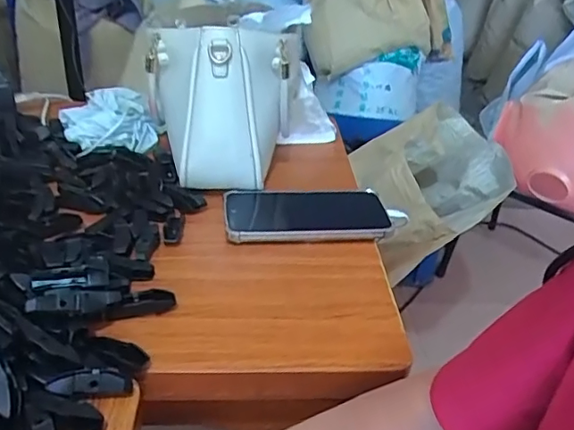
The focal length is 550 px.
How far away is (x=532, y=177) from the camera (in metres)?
1.18

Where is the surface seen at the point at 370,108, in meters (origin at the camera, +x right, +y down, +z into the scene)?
(0.236, -0.303, 1.564)

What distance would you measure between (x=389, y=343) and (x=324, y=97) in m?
1.23

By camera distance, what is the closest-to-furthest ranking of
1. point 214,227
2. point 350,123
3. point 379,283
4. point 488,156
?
point 379,283, point 214,227, point 488,156, point 350,123

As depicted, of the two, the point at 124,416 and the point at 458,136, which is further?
the point at 458,136

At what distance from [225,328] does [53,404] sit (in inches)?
5.40

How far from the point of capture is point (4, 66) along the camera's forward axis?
2.17 metres

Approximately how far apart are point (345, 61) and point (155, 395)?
1354mm

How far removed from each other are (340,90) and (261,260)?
1.17 meters

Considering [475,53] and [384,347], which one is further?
[475,53]

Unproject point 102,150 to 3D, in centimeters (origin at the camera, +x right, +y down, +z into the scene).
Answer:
(-21.2, -7.4, 64.3)

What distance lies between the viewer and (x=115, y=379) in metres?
0.37

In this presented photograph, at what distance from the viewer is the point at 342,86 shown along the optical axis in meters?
1.60

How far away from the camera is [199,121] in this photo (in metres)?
0.57

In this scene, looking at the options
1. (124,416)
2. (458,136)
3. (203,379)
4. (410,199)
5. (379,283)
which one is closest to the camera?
(124,416)

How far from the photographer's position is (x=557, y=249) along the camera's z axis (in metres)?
1.46

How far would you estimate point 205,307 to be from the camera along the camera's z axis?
18.07 inches

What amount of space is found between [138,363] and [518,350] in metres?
0.25

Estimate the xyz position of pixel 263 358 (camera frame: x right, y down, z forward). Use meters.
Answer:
(-0.017, 0.107, 0.414)

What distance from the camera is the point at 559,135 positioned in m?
1.10

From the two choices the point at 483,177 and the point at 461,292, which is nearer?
the point at 483,177

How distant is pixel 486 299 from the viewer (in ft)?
4.47

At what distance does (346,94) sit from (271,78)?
1.00 metres
